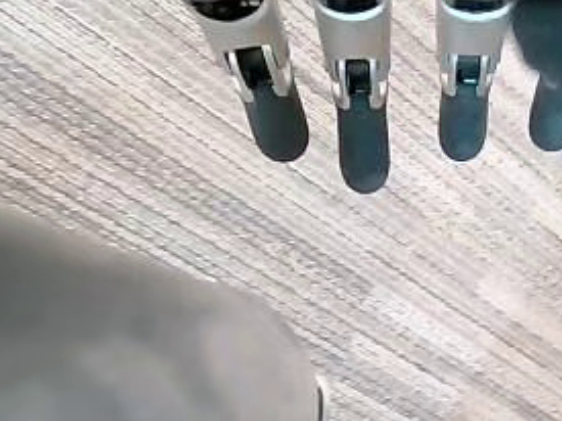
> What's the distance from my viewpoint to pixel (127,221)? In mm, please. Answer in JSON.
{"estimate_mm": 414}
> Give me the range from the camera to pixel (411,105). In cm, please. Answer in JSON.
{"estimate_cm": 52.9}
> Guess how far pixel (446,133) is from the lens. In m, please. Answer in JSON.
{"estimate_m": 0.175}
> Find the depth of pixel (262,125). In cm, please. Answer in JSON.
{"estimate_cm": 16.6}
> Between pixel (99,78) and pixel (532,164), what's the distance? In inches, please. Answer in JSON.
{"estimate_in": 15.0}
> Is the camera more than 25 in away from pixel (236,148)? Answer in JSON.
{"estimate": false}
